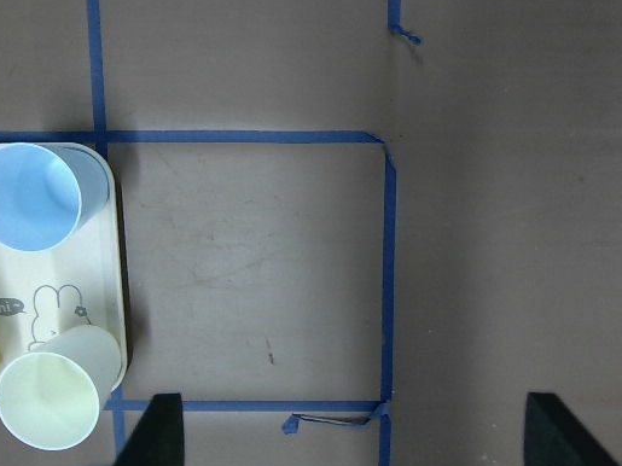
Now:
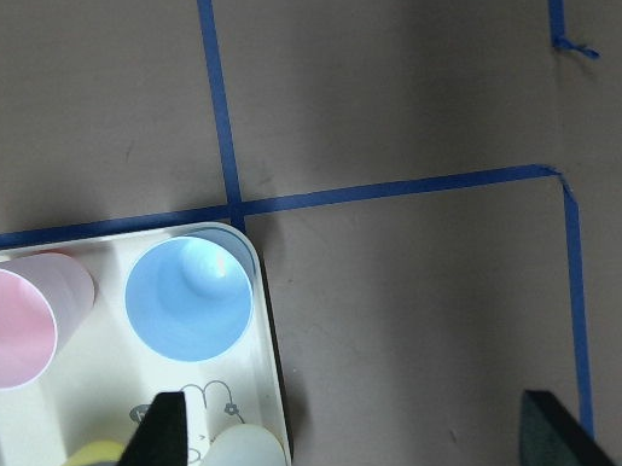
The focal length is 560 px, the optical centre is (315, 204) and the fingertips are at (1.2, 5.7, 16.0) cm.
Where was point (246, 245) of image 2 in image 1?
[104, 168]
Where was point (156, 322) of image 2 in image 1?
[4, 218]
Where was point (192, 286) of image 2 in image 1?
[53, 196]
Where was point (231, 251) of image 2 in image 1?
[75, 166]
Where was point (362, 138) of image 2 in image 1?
[218, 88]
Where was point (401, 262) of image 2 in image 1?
[241, 202]
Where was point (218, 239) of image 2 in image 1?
[72, 156]
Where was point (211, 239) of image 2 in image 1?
[60, 153]
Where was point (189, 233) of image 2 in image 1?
[46, 146]
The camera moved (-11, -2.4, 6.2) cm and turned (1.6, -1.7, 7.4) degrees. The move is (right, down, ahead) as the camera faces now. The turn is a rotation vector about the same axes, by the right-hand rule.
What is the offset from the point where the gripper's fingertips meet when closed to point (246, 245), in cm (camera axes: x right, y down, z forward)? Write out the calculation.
In image 1: (104, 168)
Lens distortion: small
With the camera's turn undone = (104, 168) rotated by (-1.6, 1.7, -7.4) degrees = (121, 210)
Disparity in x = 121 - 246 = -125 px
Pixels from centre = 121 - 315 = -194 px
Depth = (focal length * move right - pixels from centre * move ahead) / disparity = (560 * (-11) - (-194) * 6.2) / (-125) = (-6160 - (-1202.8)) / (-125) = -4957.2 / (-125) = 39.7 cm
Right of the camera = (x - centre x) * depth / focal length = (246 - 315) * 39.7 / 560 = -4.9 cm
Down from the camera = (y - centre y) * depth / focal length = (245 - 204) * 39.7 / 560 = 2.9 cm
From the fingertips = (right, down, depth) - fingertips = (-4.9, 2.9, 39.7) - (1.2, 5.7, 16.0) = (-6.1, -2.8, 23.7) cm
Is that point where the fingertips would close? no
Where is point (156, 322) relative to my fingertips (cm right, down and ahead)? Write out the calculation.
In image 1: (4, 218)
Lens distortion: small
With the camera's turn undone = (4, 218) rotated by (-1.6, 1.7, -7.4) degrees = (30, 272)
Disparity in x = 30 - 156 = -126 px
Pixels from centre = 30 - 315 = -285 px
Depth = (focal length * move right - pixels from centre * move ahead) / disparity = (560 * (-11) - (-285) * 6.2) / (-126) = (-6160 - (-1767)) / (-126) = -4393 / (-126) = 34.9 cm
Right of the camera = (x - centre x) * depth / focal length = (156 - 315) * 34.9 / 560 = -9.9 cm
Down from the camera = (y - centre y) * depth / focal length = (322 - 204) * 34.9 / 560 = 7.4 cm
From the fingertips = (right, down, depth) - fingertips = (-9.9, 7.4, 34.9) - (1.2, 5.7, 16.0) = (-11.1, 1.7, 18.9) cm
Is that point where the fingertips would close? no
